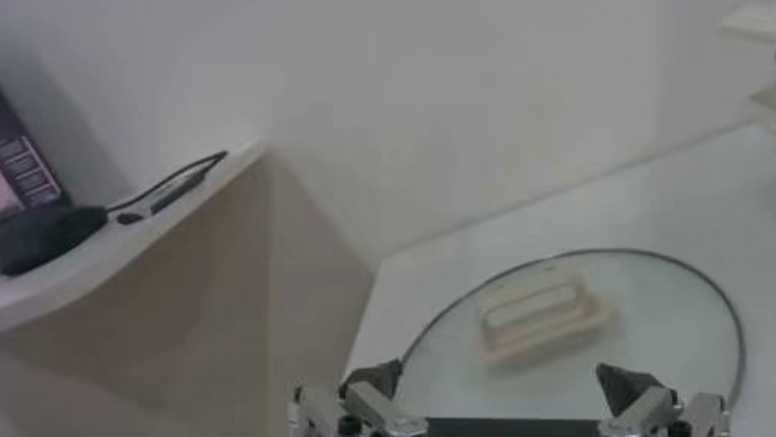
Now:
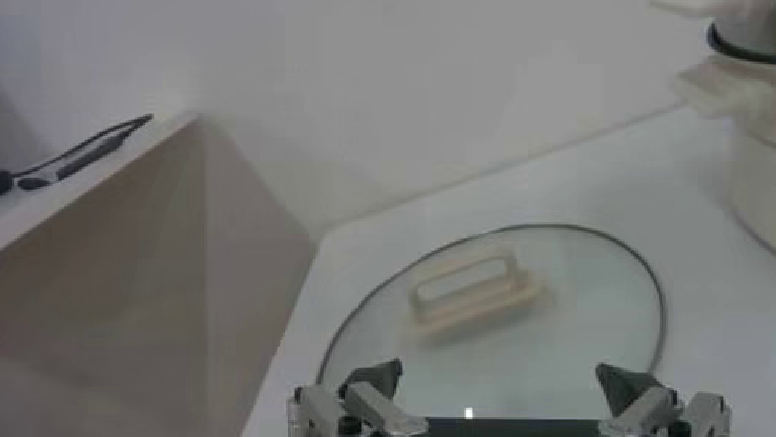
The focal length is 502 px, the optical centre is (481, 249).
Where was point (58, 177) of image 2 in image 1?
[152, 211]
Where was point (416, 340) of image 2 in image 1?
[485, 364]
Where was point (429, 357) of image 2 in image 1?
[499, 381]
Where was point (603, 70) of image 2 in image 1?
[658, 94]
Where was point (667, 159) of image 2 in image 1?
[729, 180]
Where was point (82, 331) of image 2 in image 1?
[156, 355]
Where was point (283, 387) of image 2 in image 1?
hidden
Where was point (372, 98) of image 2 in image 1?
[430, 128]
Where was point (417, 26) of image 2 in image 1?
[474, 59]
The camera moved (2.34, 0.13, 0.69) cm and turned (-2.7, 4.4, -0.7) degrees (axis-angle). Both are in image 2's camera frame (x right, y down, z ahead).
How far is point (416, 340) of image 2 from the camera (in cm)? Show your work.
Same point in image 1: (485, 364)
Lens distortion: small
Without the rotation = (485, 364) rotated by (2.7, -4.4, 0.7) degrees = (445, 339)
Disparity in x = 445 - 416 = 29 px
Pixels from centre = 445 - 481 = -36 px
Depth = (focal length × move right - pixels from centre × move ahead) / disparity = (502 × 2.34 - (-36) × 0.69) / 29 = (1174.68 - (-24.84)) / 29 = 1199.52 / 29 = 41.4 cm
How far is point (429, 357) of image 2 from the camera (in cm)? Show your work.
Same point in image 1: (499, 381)
Lens distortion: small
Without the rotation = (499, 381) rotated by (2.7, -4.4, 0.7) degrees = (459, 356)
Disparity in x = 459 - 429 = 30 px
Pixels from centre = 459 - 481 = -22 px
Depth = (focal length × move right - pixels from centre × move ahead) / disparity = (502 × 2.34 - (-22) × 0.69) / 30 = (1174.68 - (-15.18)) / 30 = 1189.86 / 30 = 39.7 cm
